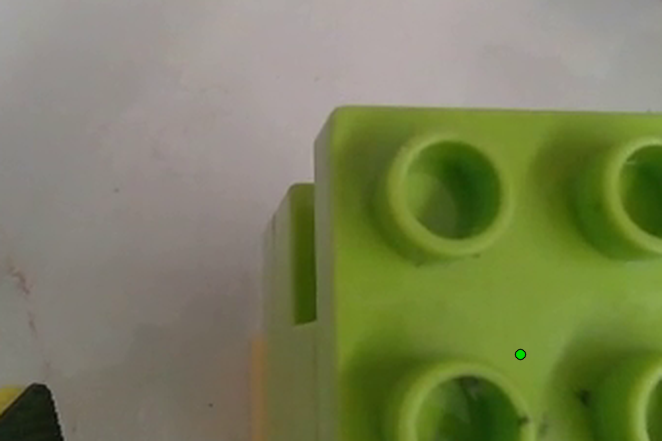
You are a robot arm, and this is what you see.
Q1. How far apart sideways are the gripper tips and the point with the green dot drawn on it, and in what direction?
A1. right: 0.014 meters

